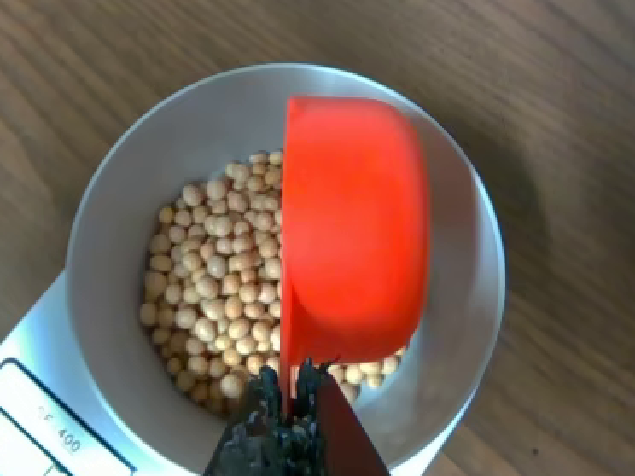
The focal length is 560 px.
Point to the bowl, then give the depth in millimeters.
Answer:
[103,214], 161 millimeters

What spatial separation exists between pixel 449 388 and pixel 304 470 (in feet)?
0.30

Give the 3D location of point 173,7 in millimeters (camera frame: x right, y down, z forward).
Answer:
(-71, -113, 263)

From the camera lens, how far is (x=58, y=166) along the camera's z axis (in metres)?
0.24

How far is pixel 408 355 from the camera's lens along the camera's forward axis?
0.18 m

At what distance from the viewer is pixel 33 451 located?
0.20m

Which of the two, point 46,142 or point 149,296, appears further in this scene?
point 46,142

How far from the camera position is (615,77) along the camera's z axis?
10.11 inches

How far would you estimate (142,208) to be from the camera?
17.9 centimetres

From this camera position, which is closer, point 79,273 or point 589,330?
point 79,273

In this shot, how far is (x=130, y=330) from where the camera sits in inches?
6.66

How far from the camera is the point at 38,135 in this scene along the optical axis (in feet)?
0.81

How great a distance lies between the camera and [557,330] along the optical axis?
23.1cm

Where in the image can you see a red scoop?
(352, 229)

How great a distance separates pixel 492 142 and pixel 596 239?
59mm

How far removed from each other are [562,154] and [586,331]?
0.250 feet

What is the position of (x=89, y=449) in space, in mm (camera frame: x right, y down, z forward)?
(-84, 78, 199)

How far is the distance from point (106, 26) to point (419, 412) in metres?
0.23

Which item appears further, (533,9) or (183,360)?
(533,9)
